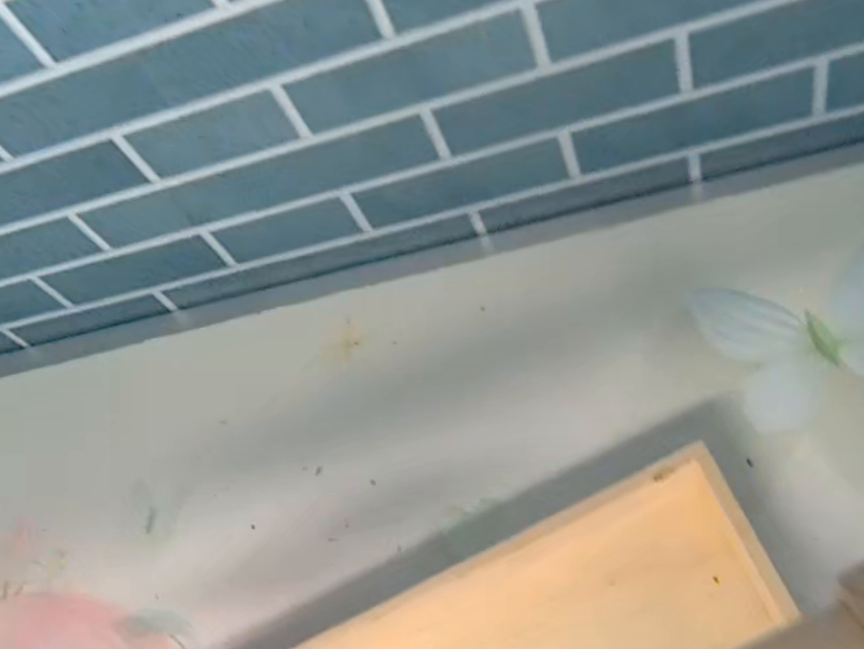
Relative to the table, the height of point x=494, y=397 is 0.000 m.
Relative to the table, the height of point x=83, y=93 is 0.155 m.
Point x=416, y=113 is 0.084 m above the table.
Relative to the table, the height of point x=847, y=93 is 0.021 m.
